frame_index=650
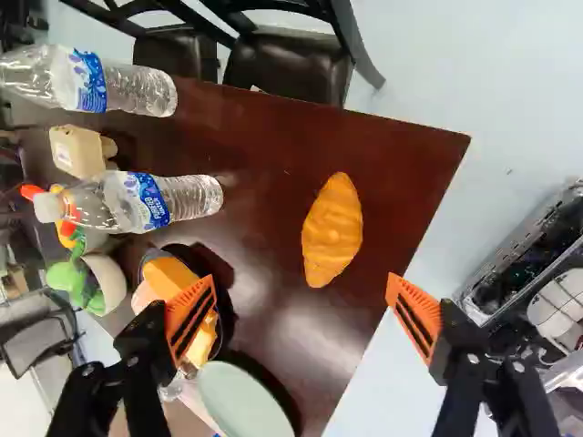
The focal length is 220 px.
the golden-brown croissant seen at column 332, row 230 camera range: 23.2 centimeters.
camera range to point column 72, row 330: 215.0 centimeters.
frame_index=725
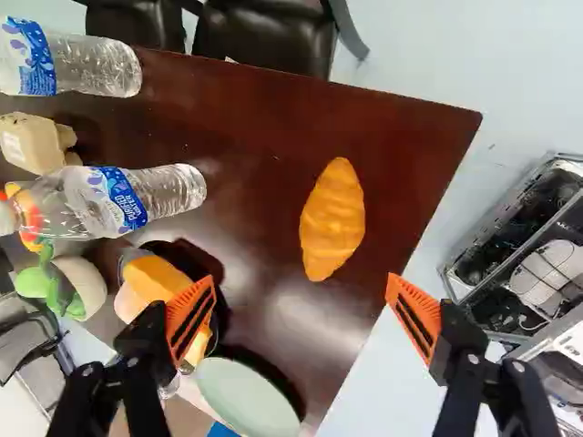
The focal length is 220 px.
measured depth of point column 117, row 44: 25.3 centimeters.
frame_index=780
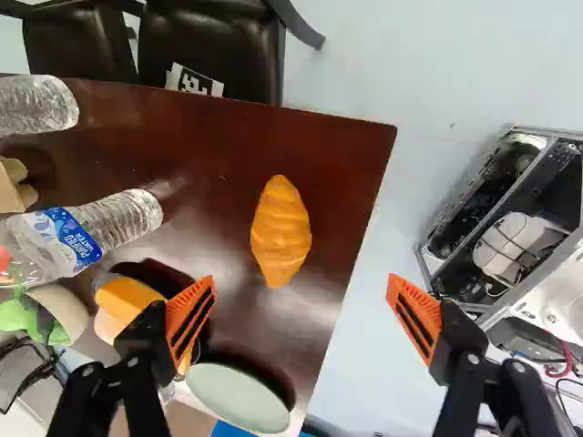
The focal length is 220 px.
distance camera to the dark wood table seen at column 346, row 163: 22.0 centimeters.
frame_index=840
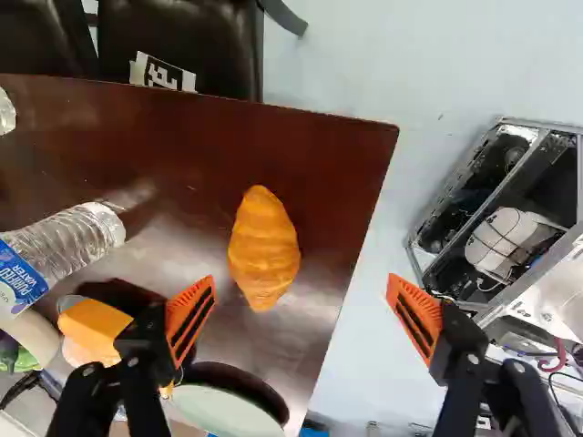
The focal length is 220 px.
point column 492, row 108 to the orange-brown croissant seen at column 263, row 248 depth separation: 54.2 centimeters.
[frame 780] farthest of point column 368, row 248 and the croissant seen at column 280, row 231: Point column 368, row 248.
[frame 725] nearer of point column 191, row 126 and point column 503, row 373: Point column 503, row 373.
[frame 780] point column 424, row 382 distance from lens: 141.2 centimeters.
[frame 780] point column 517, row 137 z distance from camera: 69.1 centimeters.
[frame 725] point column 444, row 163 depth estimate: 20.1 centimeters.
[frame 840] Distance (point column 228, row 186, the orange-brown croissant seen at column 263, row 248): 7.3 centimeters.
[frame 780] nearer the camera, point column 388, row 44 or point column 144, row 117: Point column 144, row 117.
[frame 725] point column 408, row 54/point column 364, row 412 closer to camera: Point column 408, row 54.
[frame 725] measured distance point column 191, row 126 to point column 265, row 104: 11.2 centimeters.
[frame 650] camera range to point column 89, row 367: 10.0 centimeters.
